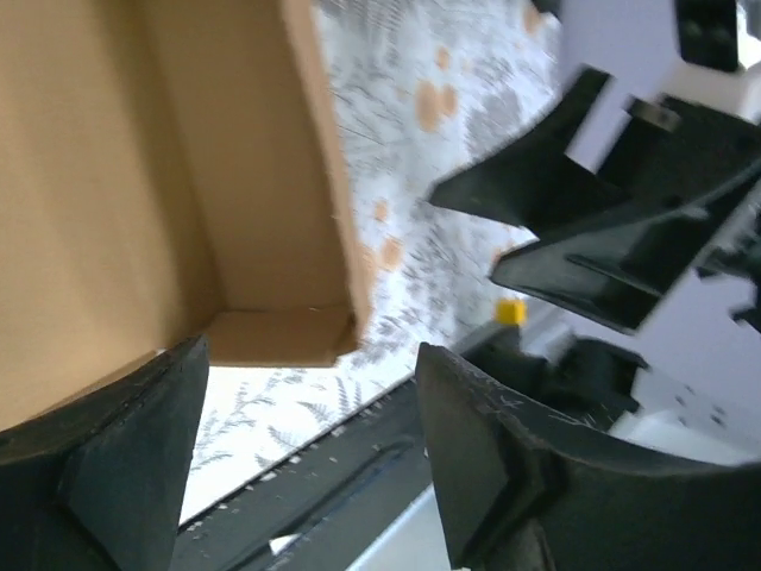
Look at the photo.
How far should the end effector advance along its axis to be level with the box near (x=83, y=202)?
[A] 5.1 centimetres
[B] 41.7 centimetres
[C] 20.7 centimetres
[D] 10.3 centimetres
D

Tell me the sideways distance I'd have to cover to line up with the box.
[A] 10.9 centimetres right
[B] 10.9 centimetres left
B

